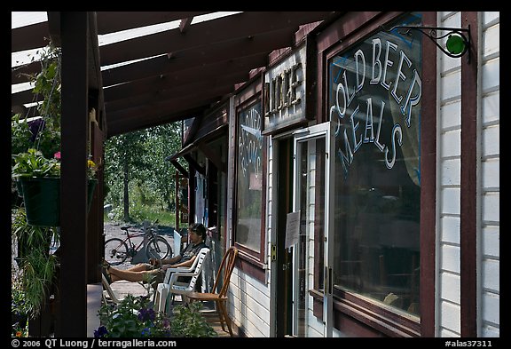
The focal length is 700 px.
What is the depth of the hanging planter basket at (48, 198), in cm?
289.6
